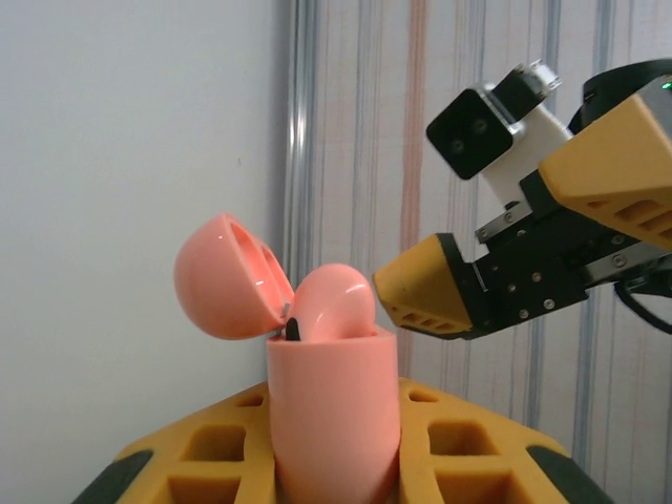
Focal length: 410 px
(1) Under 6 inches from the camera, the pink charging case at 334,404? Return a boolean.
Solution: true
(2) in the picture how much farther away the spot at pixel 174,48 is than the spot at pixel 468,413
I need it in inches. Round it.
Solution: The depth gap between the spot at pixel 468,413 and the farther spot at pixel 174,48 is 24 inches.
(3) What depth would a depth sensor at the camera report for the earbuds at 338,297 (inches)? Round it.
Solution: From the lens, the earbuds at 338,297 are about 3 inches away.
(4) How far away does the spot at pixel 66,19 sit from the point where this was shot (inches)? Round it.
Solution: In this image, the depth of the spot at pixel 66,19 is roughly 21 inches.
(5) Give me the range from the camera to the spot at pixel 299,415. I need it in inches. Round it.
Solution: Seen from the camera, the spot at pixel 299,415 lies at a depth of 2 inches.
